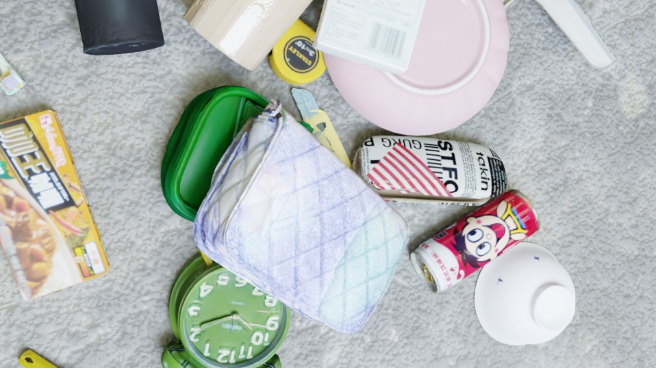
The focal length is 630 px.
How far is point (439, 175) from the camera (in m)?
0.614
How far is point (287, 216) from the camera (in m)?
0.513
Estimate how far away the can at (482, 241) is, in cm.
66.1
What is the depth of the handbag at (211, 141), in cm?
58.2
